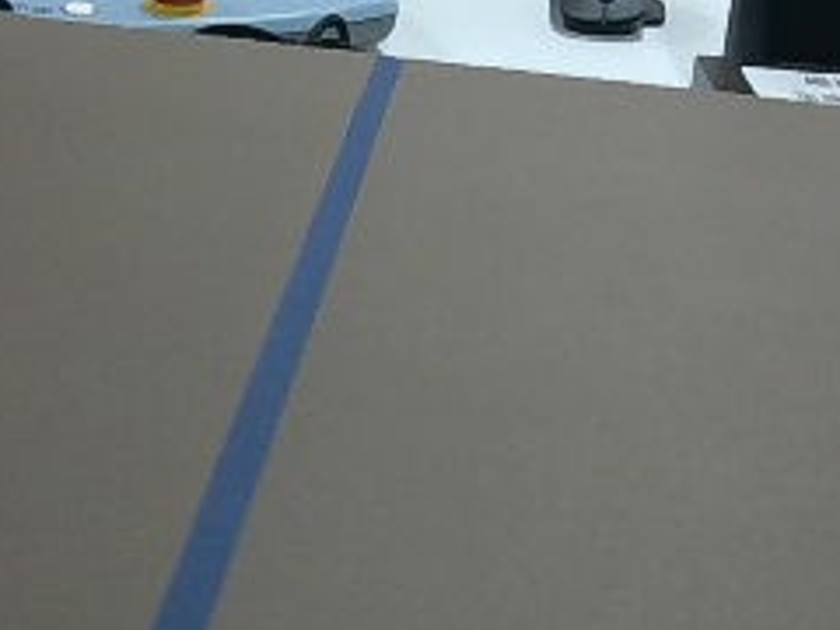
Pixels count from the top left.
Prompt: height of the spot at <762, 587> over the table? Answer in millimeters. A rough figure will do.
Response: Its height is 0 millimeters.

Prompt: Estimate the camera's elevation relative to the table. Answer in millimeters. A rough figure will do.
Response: It's 206 millimeters up.

